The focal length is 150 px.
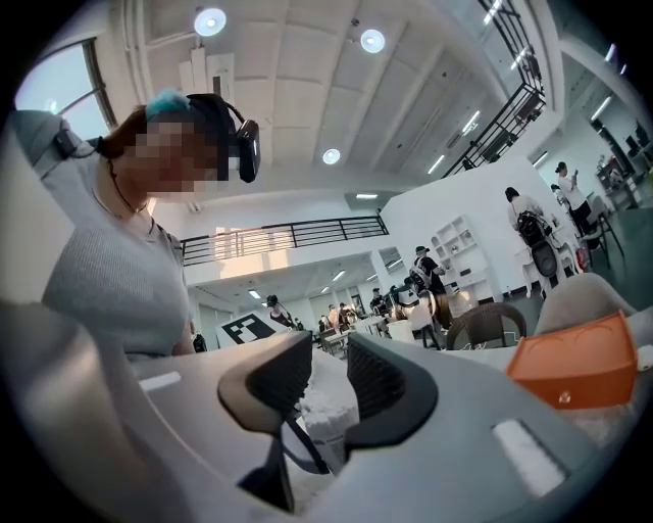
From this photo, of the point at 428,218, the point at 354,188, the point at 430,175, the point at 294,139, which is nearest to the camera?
the point at 428,218

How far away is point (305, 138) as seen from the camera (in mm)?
4286

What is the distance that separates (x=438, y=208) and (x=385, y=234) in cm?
204.2

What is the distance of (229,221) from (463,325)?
509.5 cm

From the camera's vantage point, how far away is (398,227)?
4355 mm

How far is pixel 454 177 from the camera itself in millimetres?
2439

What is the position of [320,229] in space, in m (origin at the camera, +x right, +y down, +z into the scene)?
(-0.272, -0.778, 4.474)

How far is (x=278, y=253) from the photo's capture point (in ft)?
11.933

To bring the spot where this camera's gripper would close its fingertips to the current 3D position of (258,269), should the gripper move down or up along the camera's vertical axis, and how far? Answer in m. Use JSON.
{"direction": "down", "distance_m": 0.257}

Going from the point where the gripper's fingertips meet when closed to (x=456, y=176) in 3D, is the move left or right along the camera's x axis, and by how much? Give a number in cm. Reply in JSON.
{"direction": "right", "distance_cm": 256.2}

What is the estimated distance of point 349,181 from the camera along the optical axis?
5557 mm

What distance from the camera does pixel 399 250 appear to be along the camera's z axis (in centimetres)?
452.2

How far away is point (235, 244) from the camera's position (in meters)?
3.585

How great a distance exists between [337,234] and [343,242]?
0.489 m

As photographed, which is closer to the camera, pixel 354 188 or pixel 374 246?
pixel 374 246

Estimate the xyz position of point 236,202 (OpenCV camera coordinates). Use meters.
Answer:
(-2.844, -1.605, 4.115)

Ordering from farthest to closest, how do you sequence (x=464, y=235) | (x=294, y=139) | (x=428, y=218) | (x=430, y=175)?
(x=430, y=175) > (x=294, y=139) > (x=428, y=218) > (x=464, y=235)

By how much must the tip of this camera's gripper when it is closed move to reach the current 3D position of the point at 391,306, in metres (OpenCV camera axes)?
(1.387, 1.103, 3.148)

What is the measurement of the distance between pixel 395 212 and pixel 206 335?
273.76 inches

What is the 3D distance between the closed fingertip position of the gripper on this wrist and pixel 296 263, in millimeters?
3649

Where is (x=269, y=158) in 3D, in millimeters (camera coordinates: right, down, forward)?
(-2000, -3215, 4435)

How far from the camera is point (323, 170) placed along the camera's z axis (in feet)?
17.675

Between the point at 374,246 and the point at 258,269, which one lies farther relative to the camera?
the point at 374,246

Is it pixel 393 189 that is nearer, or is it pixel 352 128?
pixel 352 128

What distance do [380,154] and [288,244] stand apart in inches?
199.16

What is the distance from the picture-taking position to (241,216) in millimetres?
4022

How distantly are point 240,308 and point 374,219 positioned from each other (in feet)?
22.239
